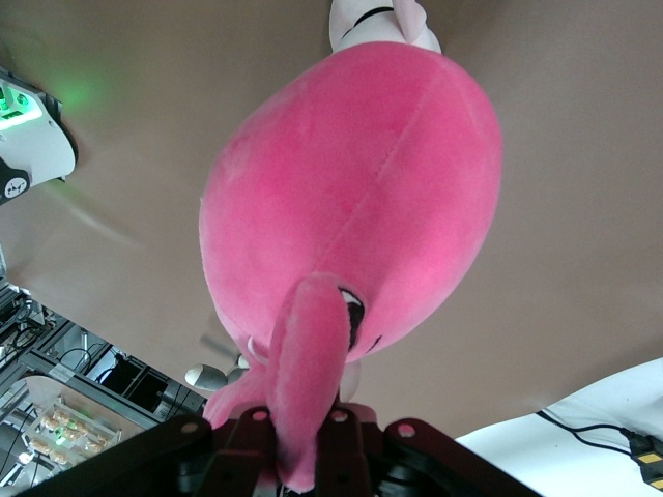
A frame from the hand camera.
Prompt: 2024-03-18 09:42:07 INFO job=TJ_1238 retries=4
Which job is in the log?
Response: The log shows job TJ_1238.

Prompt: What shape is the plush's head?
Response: Rounded, like an egg.

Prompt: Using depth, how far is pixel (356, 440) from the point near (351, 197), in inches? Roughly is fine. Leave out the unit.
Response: 3

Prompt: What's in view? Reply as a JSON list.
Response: ["pink plush toy", "black gripper", "white device with green lights", "black cable", "metal frame", "clear container"]

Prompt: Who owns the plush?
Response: Can't tell from the photo.

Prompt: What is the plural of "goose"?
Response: Geese.

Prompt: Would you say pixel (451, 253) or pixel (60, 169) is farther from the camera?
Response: pixel (60, 169)

